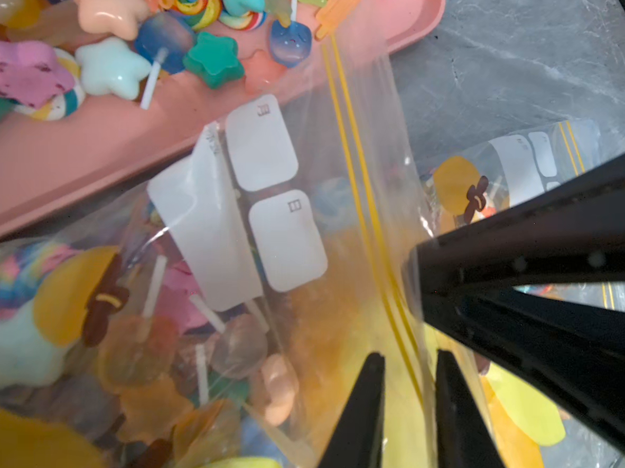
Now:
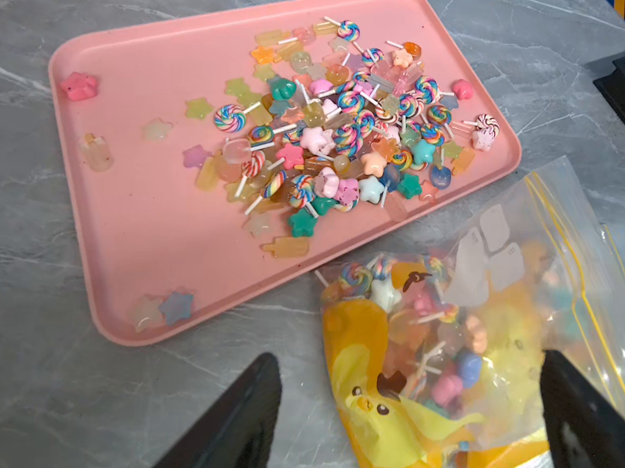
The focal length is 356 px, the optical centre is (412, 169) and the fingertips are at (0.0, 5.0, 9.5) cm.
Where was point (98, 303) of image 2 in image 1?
out of view
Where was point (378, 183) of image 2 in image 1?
[130, 55]
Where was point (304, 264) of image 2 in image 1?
out of view
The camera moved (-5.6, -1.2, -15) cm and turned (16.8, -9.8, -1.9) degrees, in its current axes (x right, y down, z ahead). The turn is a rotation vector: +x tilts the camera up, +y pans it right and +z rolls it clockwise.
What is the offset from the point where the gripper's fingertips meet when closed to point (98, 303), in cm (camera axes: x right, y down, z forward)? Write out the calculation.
In image 1: out of view, so can't triangulate
Estimated depth ~ 23.3 cm
Right of the camera ~ -20.6 cm
Down from the camera ~ 8.2 cm
Offset = (right, down, depth) - fingertips = (-20.6, 8.2, 23.3) - (0.0, 5.0, 9.5) = (-20.6, 3.2, 13.8) cm
Is that point where the fingertips would close? no
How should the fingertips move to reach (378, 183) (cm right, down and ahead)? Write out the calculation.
In image 1: (130, 55)
Lens distortion: small
With the camera's turn undone = (130, 55) rotated by (-16.8, 9.8, 1.9) degrees = (230, 162)
Shift in x = 230 - 378 = -148 px
Pixels from centre = 230 - 412 = -182 px
Depth = (focal length * move right - pixels from centre * move ahead) / shift = (356 * (-5.6) - (-182) * (-15)) / (-148) = (-1993.6 - 2730) / (-148) = -4723.6 / (-148) = 31.9 cm
Right of the camera = (x - centre x) * depth / focal length = (378 - 412) * 31.9 / 356 = -3.0 cm
Down from the camera = (y - centre y) * depth / focal length = (183 - 169) * 31.9 / 356 = 1.3 cm
Offset = (right, down, depth) - fingertips = (-3.0, 1.3, 31.9) - (0.0, 5.0, 9.5) = (-3.0, -3.7, 22.4) cm
Is that point where the fingertips would close? no
